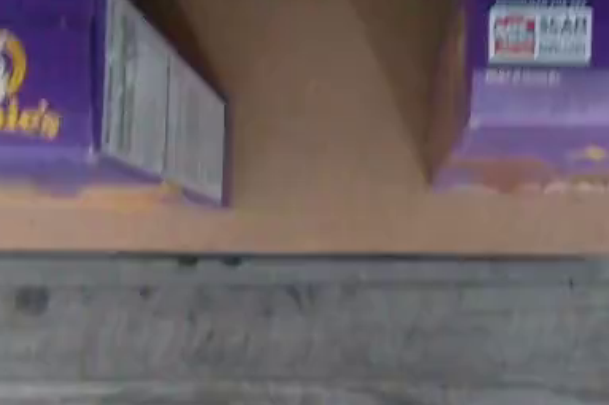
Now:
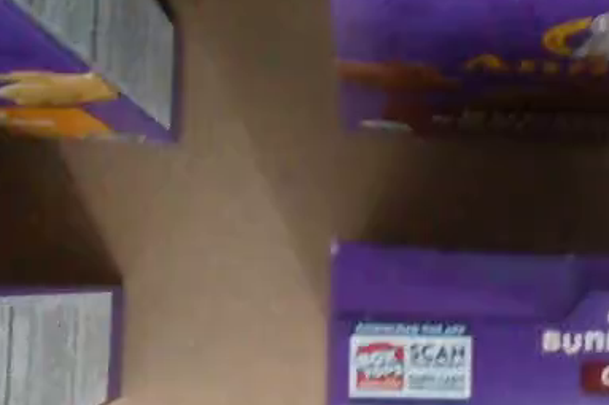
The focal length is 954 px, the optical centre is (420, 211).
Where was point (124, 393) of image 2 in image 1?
[233, 204]
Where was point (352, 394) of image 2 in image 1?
[491, 60]
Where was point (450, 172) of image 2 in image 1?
hidden
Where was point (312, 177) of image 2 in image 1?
[399, 12]
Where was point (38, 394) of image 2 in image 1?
[183, 151]
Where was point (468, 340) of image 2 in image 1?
[589, 11]
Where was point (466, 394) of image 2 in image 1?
[587, 58]
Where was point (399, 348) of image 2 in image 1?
[531, 20]
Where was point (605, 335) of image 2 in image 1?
out of view
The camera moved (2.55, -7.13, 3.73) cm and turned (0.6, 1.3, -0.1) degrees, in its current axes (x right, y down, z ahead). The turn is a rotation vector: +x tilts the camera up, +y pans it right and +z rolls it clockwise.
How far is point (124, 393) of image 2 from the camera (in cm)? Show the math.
Same point in image 1: (233, 204)
Lens distortion: small
Without the rotation = (233, 204) rotated by (-0.6, -1.3, 0.1) degrees = (210, 214)
Shift in y = 214 - 393 = -179 px
Pixels from centre = 214 - 211 = 3 px
Depth = (focal length * move down - pixels from centre * move ahead) / shift = (954 * (-7.13) - 3 * 3.73) / (-179) = (-6802.02 - 11.19) / (-179) = -6813.21 / (-179) = 38.1 cm
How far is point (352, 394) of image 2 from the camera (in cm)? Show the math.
Same point in image 1: (491, 60)
Lens distortion: small
Without the rotation = (491, 60) rotated by (-0.6, -1.3, 0.1) degrees = (469, 71)
Shift in y = 71 - 394 = -323 px
Pixels from centre = 71 - 211 = -140 px
Depth = (focal length * move down - pixels from centre * move ahead) / shift = (954 * (-7.13) - (-140) * 3.73) / (-323) = (-6802.02 - (-522.2)) / (-323) = -6279.82 / (-323) = 19.4 cm
